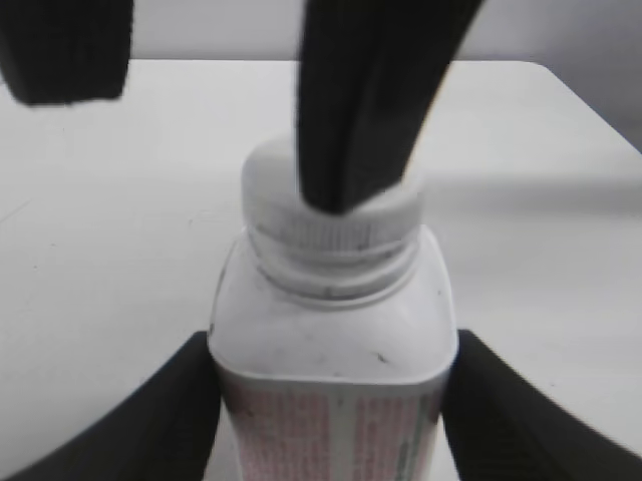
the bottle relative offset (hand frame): Right: 0.0 centimeters, up: 1.8 centimeters, back: 1.8 centimeters.
